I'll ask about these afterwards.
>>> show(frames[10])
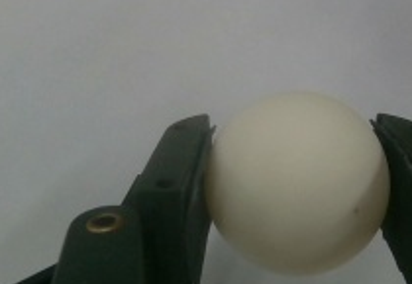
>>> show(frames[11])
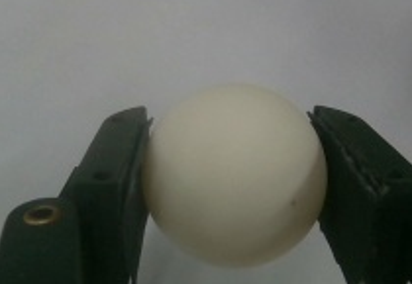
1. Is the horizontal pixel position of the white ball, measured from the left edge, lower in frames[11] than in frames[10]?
yes
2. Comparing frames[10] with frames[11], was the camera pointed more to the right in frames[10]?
no
